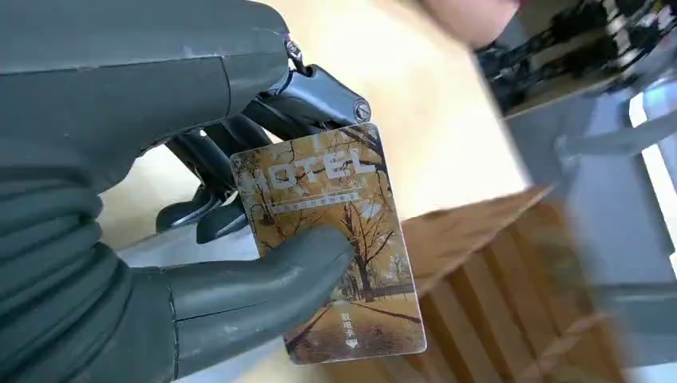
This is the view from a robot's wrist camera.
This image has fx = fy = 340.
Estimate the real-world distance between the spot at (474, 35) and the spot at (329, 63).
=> Approximately 30.6 centimetres.
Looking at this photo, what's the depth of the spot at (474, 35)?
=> Approximately 49.7 centimetres.
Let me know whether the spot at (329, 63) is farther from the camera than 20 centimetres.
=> Yes.
